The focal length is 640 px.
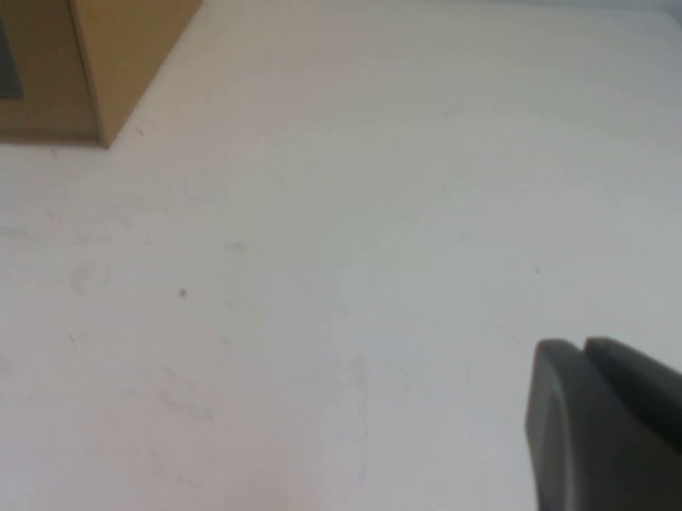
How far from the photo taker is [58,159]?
0.442 m

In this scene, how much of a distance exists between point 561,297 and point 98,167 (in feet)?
0.997

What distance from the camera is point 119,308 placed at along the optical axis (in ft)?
1.091

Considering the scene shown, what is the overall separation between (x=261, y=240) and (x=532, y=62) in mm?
334

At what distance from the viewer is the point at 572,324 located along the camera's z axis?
31.9cm

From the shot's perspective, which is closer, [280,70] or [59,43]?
[59,43]

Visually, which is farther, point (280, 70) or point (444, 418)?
point (280, 70)

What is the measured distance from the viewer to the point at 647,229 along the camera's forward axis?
37.9cm

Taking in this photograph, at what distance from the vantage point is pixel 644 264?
0.355 meters

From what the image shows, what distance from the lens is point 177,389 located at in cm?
29.2

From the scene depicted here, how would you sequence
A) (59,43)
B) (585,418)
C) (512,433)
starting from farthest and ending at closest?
(59,43), (512,433), (585,418)

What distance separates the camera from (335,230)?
382 mm

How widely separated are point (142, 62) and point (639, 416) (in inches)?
19.00

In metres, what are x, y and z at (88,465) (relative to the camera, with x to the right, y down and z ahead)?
(-0.099, 0.082, 0.263)

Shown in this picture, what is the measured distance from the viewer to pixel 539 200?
40.4cm

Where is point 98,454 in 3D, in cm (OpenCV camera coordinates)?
(-9.6, 7.9, 26.7)

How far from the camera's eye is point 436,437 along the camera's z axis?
27.0 centimetres

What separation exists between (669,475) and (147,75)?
19.90 inches

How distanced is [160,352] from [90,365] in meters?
0.032

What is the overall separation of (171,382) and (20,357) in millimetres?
75

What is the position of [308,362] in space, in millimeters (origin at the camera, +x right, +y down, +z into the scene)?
(-11, 47, 302)

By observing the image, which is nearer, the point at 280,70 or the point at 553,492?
the point at 553,492

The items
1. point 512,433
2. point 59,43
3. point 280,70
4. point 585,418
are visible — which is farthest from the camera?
point 280,70
